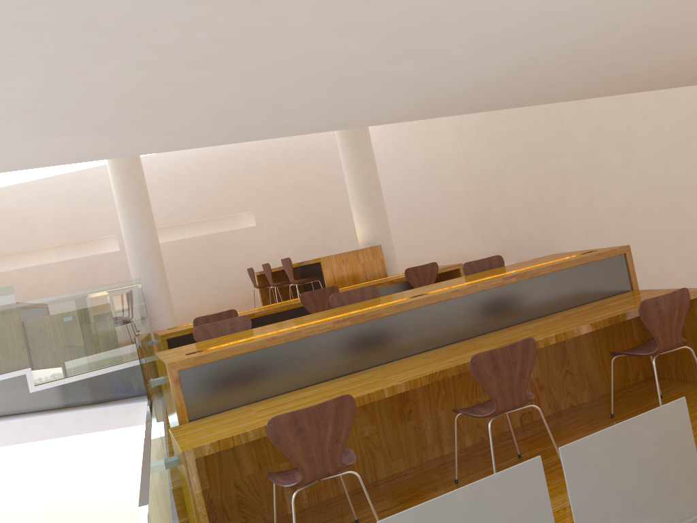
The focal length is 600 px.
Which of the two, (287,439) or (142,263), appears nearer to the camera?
(287,439)

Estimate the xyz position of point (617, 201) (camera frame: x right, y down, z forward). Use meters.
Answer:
(2.67, -0.60, 6.01)

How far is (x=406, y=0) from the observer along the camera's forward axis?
742 mm

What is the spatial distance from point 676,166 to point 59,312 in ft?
18.9

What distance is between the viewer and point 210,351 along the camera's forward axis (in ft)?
10.4

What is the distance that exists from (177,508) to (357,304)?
5.69 feet

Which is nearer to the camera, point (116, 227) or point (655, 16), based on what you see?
point (655, 16)

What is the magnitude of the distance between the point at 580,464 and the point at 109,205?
903 cm

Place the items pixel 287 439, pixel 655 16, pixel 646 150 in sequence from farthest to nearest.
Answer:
1. pixel 646 150
2. pixel 287 439
3. pixel 655 16

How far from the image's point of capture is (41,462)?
29.1 feet

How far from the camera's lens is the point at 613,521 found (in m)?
1.57

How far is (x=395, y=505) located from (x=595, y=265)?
218 centimetres

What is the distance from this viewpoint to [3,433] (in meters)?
5.33

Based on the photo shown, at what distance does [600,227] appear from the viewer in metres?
6.27

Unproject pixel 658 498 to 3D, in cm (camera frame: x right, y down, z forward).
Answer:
(84, 64, 163)

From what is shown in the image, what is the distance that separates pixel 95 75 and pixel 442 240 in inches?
337

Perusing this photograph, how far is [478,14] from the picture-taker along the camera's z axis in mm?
846

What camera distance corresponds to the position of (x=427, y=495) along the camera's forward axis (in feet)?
9.90

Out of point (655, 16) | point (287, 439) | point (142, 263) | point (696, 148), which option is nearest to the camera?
point (655, 16)

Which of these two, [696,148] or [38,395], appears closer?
[696,148]

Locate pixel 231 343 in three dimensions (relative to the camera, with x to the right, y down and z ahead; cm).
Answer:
(-65, 46, 338)

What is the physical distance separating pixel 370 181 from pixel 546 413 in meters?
4.27

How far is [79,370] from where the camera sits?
18.6 feet
